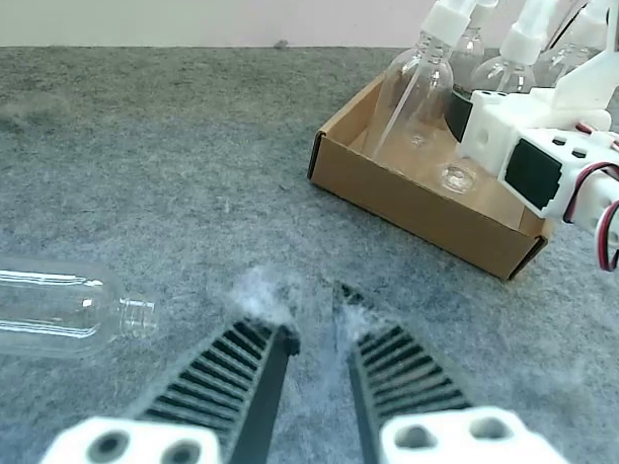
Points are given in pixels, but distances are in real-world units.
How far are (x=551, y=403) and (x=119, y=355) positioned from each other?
0.699ft

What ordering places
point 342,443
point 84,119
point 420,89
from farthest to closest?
point 84,119
point 420,89
point 342,443

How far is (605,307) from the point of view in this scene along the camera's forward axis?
28.8 centimetres

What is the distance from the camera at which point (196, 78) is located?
0.39 meters

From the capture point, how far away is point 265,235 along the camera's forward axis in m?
0.28

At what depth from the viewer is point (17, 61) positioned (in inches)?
14.29

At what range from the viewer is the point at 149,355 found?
0.21m

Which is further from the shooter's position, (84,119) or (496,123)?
(84,119)

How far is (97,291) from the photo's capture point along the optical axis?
23.0 centimetres

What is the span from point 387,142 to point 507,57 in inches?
3.50

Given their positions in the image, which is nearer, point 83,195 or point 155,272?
point 155,272

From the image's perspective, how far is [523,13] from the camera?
271mm

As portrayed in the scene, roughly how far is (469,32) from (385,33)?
21.7 cm

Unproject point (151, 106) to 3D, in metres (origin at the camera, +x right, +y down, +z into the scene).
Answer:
(-0.121, -0.096, 0.351)

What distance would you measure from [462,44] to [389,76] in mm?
72

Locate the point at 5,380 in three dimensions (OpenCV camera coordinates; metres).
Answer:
(-0.127, 0.062, 0.193)

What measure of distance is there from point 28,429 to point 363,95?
0.28m

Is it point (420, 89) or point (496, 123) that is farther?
point (420, 89)

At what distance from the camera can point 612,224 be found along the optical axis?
0.18 metres

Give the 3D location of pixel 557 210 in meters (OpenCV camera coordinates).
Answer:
(0.112, -0.010, 0.205)

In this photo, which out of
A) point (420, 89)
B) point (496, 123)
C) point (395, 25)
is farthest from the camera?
point (395, 25)

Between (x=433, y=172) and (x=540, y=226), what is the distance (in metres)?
0.10

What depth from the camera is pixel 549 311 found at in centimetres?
27.6
